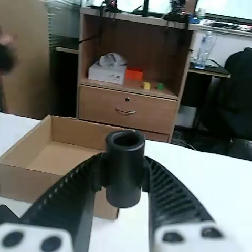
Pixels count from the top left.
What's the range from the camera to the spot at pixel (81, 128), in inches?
~16.9 in.

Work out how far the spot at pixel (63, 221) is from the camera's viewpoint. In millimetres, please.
~84 mm.

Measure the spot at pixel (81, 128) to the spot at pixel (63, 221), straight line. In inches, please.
~13.8 in.

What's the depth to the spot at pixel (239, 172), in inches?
~16.2 in.

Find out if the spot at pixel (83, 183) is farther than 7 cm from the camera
Yep.

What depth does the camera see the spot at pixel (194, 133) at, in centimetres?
~202.3 cm.

